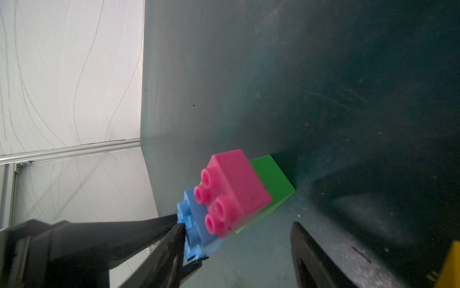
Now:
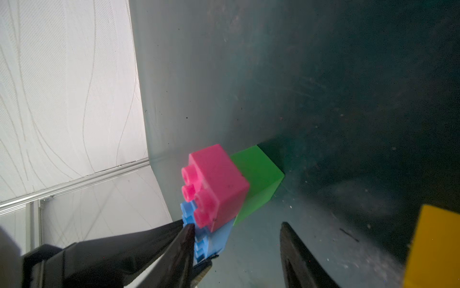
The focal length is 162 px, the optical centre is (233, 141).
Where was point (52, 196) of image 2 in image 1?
[31, 162]
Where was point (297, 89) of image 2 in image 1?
[333, 97]
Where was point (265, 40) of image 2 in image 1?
[304, 40]
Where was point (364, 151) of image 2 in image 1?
[398, 174]
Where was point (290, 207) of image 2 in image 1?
[298, 215]
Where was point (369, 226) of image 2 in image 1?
[386, 249]
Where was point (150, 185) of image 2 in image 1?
[137, 167]
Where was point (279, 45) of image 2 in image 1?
[321, 48]
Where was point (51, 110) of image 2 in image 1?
[42, 70]
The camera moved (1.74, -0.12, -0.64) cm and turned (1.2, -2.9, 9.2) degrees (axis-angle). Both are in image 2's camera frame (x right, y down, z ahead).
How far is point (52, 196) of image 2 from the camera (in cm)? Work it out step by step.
In image 1: (31, 162)
Lens distortion: small
Corrected for the turn = (31, 162) rotated by (-1.2, 2.9, -9.2) degrees = (56, 194)
Shift in x = 56 - 52 = 4 px, too small to triangulate
Depth ≈ 65.8 cm
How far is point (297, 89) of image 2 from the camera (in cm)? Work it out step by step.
In image 1: (333, 97)
Lens distortion: small
Corrected for the turn = (333, 97) rotated by (-1.2, 2.9, -9.2) degrees = (336, 83)
Shift in x = 336 - 297 = 39 px
Pixels from centre = 336 - 233 = 103 px
Depth = (focal length * move right - pixels from centre * move ahead) / shift = (162 * 1.74 - 103 * (-0.64)) / 39 = (281.88 - (-65.92)) / 39 = 347.8 / 39 = 8.9 cm
